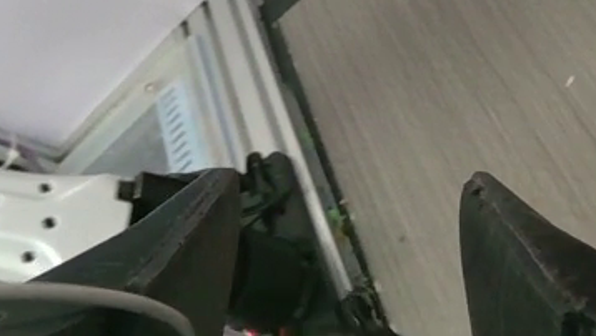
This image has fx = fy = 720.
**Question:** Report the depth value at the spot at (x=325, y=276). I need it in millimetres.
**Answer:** About 479 millimetres.

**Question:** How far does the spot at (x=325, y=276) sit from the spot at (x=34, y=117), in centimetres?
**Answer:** About 41.8 centimetres.

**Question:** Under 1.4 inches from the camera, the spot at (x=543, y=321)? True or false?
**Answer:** False.

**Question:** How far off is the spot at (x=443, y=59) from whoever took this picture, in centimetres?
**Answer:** About 47.2 centimetres.

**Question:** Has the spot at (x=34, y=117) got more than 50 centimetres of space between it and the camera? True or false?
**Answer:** True.

